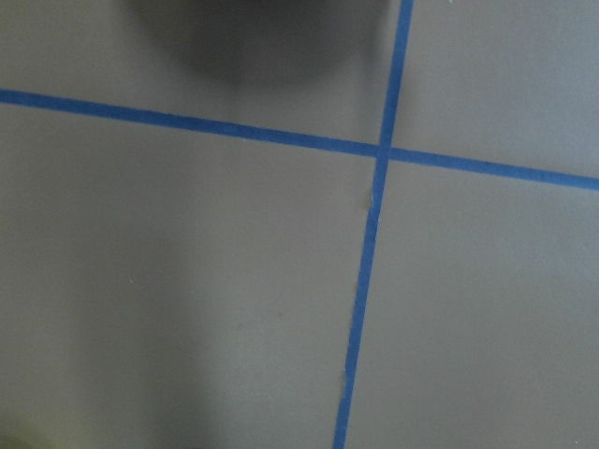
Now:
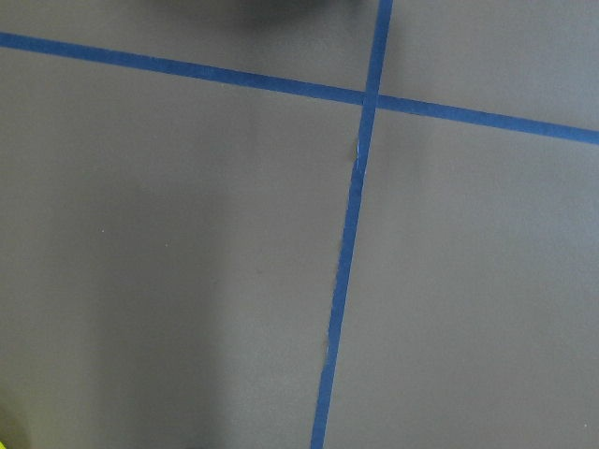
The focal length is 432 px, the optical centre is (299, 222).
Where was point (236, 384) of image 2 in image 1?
[260, 419]
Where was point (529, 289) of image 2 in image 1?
[527, 322]
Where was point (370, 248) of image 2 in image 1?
[383, 289]
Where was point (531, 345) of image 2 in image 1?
[528, 373]
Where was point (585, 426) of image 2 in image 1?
[575, 442]
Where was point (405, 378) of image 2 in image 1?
[415, 407]
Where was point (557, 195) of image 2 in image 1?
[552, 237]
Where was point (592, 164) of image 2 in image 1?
[584, 207]
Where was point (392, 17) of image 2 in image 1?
[403, 74]
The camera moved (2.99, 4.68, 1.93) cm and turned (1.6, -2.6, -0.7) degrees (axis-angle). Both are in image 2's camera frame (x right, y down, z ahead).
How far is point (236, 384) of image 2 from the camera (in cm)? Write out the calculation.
Match in image 1: (260, 419)
Lens distortion: small
With the camera's turn undone = (260, 419) rotated by (-1.6, 2.6, 0.7) degrees = (277, 433)
Disparity in y = 433 - 384 = 49 px
Pixels from centre = 433 - 222 = 211 px
Depth = (focal length × move down - pixels from centre × move ahead) / disparity = (432 × 4.68 - 211 × 1.93) / 49 = (2021.76 - 407.23) / 49 = 1614.53 / 49 = 32.9 cm
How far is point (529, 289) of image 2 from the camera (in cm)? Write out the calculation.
Match in image 1: (527, 322)
Lens distortion: small
With the camera's turn undone = (527, 322) rotated by (-1.6, 2.6, 0.7) degrees = (553, 341)
Disparity in y = 341 - 289 = 52 px
Pixels from centre = 341 - 222 = 119 px
Depth = (focal length × move down - pixels from centre × move ahead) / disparity = (432 × 4.68 - 119 × 1.93) / 52 = (2021.76 - 229.67) / 52 = 1792.09 / 52 = 34.5 cm
